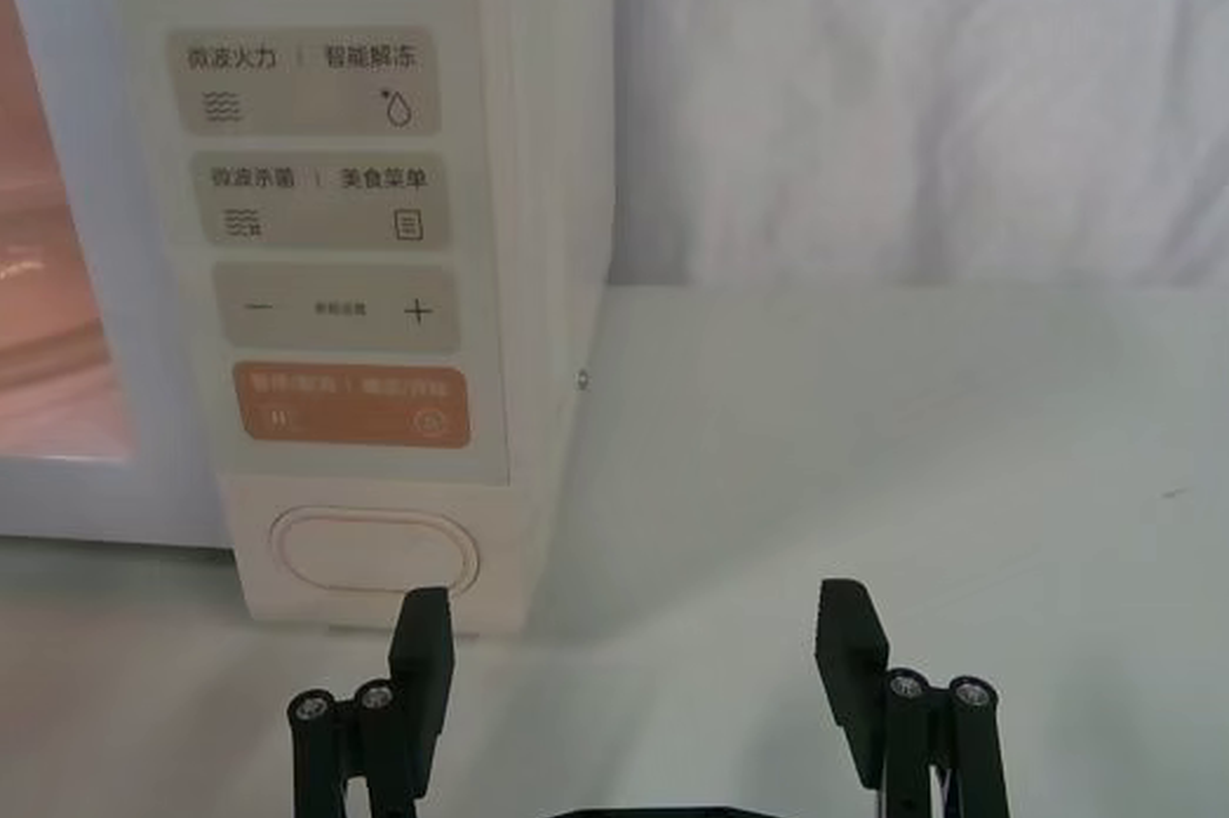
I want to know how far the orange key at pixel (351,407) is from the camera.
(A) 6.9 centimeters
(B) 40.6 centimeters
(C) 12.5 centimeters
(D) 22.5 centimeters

(D) 22.5 centimeters

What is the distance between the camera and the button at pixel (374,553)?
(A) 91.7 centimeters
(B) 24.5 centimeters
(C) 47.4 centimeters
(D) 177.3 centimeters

(B) 24.5 centimeters

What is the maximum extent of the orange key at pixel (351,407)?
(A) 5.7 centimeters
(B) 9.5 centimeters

(A) 5.7 centimeters

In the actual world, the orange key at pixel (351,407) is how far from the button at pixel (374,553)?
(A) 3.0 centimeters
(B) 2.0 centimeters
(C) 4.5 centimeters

(C) 4.5 centimeters

